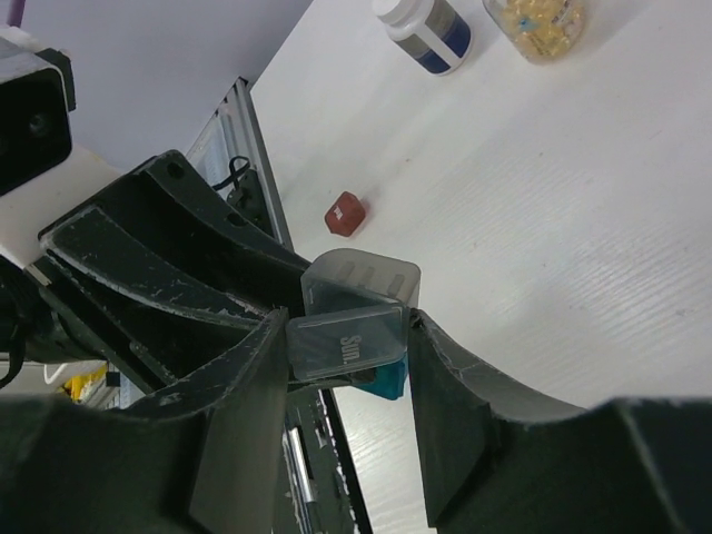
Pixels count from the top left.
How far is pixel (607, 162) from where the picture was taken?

Pixel (607, 162) sits about 28.2 cm away.

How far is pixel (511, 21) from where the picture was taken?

Pixel (511, 21) sits about 29.3 cm away.

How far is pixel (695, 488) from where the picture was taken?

Pixel (695, 488) sits about 3.0 cm away.

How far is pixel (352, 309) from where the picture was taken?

Pixel (352, 309) sits about 14.3 cm away.

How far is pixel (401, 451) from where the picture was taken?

Pixel (401, 451) sits about 34.8 cm away.

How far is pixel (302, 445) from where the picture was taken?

Pixel (302, 445) sits about 42.9 cm away.

